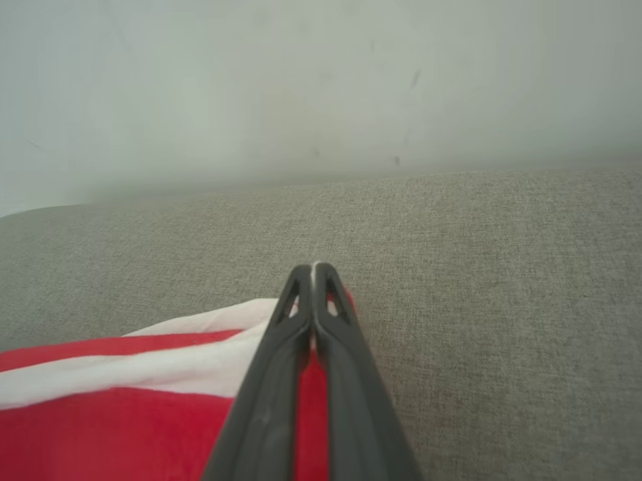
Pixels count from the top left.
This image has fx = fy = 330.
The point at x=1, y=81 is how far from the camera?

31.5 cm.

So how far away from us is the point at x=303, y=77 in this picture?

25.6 cm.

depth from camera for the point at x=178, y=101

29.6 cm.

